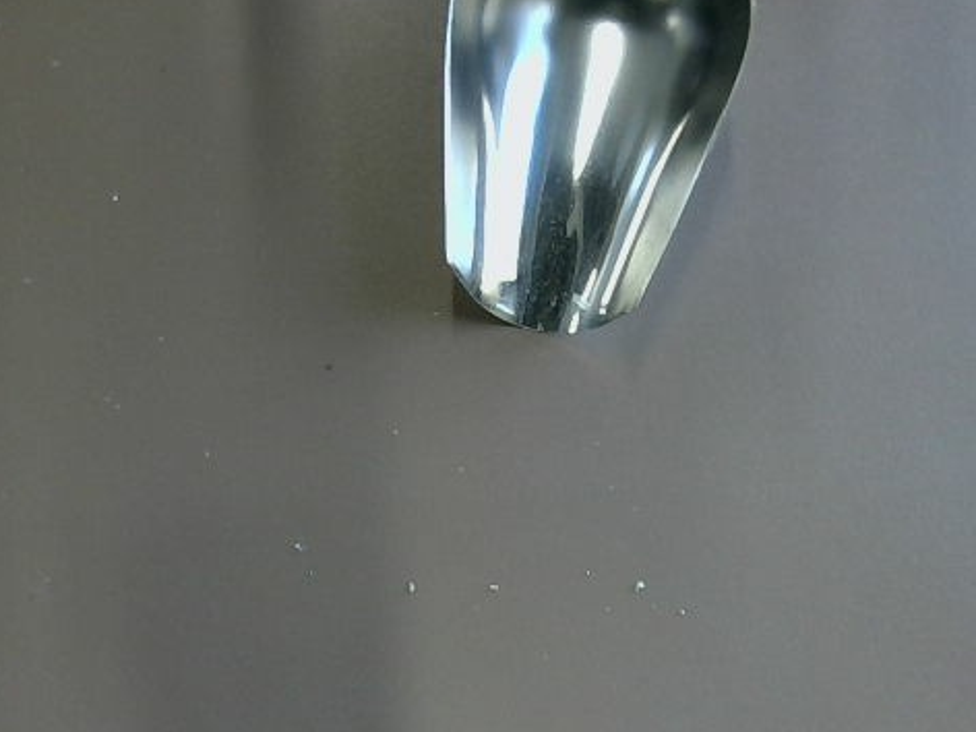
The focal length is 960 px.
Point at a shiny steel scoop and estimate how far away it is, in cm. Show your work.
Location: (592, 143)
Endpoints: (443, 144), (714, 144)
Span in pixels = 714 - 443 = 271 px
True span ≈ 8.8 cm
Depth = focal length · true span / span in pixels = 960 · 8.8 / 271 = 31.2 cm
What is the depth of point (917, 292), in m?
0.339
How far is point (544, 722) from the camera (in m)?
0.335
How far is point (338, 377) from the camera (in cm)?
33.8
